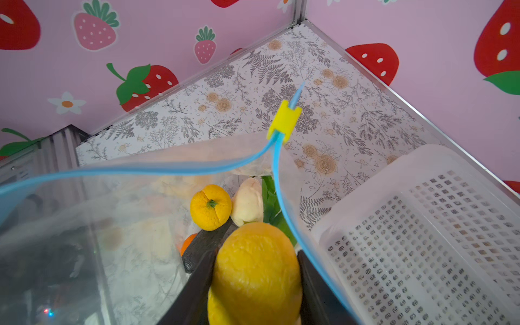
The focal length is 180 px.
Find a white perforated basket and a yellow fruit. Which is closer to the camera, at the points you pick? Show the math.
White perforated basket: at (418, 239), depth: about 32.3 cm
Yellow fruit: at (255, 290), depth: about 7.1 cm
Comparison: 7.1 < 32.3
Closer to the camera: yellow fruit
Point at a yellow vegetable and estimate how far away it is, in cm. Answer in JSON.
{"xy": [248, 202], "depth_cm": 28.8}
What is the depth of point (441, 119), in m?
0.410
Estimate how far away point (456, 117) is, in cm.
38.6
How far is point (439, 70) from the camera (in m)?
0.373
